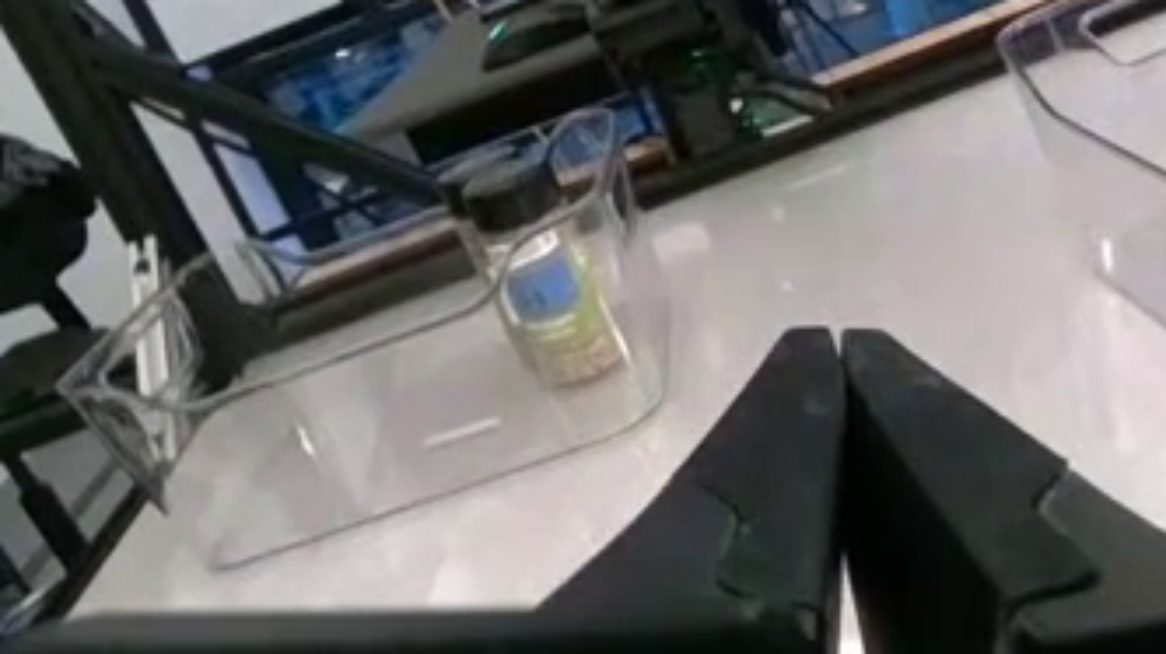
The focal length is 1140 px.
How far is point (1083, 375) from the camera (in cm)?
42.0
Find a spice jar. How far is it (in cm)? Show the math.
Position in the image: (558, 320)
Opposite edges: (498, 166), (582, 384)
Span in pixels = sqrt((582 - 498)^2 + (384 - 166)^2) = 234 px
True span: about 11.5 cm
Distance = focal length * true span / span in pixels = 1140 * 11.5 / 234 = 56.0 cm
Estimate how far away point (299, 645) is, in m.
0.035
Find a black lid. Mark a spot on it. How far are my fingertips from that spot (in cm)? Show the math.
Where the fingertips would meet: at (851, 377), depth: about 10.9 cm
Black lid: at (512, 194), depth: about 53.4 cm
Ahead = object depth - fingertip depth = 53.4 - 10.9 = 42.5 cm
Right of the fingertips: about -11.8 cm
Down from the fingertips: about -1.4 cm
Total distance = sqrt(ahead^2 + right^2 + down^2) = sqrt(42.5^2 + (-11.8)^2 + (-1.4)^2) = 44.1 cm
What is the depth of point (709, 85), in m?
0.762
